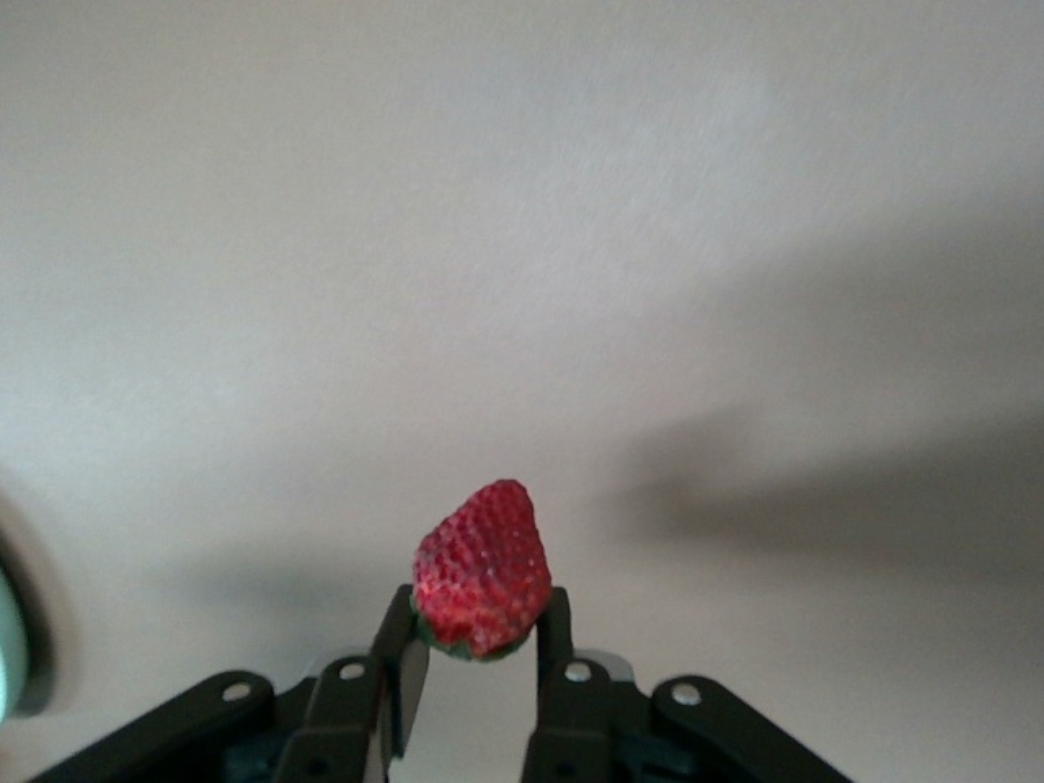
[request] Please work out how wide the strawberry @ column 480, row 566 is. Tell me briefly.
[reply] Maybe 0.030 meters.
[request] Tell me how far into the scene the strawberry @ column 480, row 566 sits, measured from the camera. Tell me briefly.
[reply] The depth is 0.136 meters.
